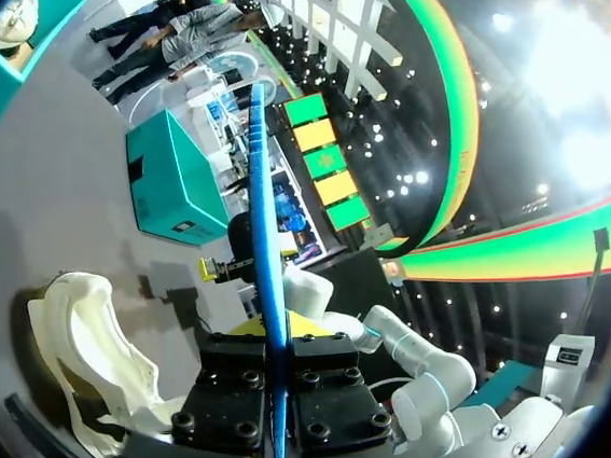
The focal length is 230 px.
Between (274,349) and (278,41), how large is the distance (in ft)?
32.493

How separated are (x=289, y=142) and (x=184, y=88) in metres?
3.795

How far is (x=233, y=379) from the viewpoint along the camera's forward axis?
0.217 feet

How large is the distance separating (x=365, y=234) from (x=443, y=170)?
11.846 feet

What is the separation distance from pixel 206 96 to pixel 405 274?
7.382 meters

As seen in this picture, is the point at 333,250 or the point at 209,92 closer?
the point at 209,92

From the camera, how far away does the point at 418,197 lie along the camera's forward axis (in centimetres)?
525.1

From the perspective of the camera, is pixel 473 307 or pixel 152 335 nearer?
pixel 152 335

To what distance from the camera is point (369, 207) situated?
759.0 centimetres

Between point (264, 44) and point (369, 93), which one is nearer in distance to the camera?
point (369, 93)

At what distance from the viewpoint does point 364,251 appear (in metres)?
2.415

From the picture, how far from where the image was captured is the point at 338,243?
7.291 meters

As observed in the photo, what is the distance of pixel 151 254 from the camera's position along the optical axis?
42.7cm

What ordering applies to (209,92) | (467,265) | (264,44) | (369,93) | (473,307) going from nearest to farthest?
(467,265), (473,307), (209,92), (369,93), (264,44)

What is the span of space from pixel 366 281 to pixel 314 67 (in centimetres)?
743.3

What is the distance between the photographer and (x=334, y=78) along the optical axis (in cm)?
626.5

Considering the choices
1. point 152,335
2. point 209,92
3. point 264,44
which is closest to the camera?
point 152,335

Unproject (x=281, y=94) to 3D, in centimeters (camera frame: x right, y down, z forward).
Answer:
(-74.7, -468.3, 691.4)

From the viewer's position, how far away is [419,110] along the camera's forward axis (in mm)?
4092

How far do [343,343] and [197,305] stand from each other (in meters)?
0.595

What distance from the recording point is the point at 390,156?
5749 mm

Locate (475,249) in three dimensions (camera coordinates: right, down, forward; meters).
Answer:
(3.282, 0.389, 3.466)

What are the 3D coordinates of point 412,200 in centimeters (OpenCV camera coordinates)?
(282.2, -73.0, 552.9)
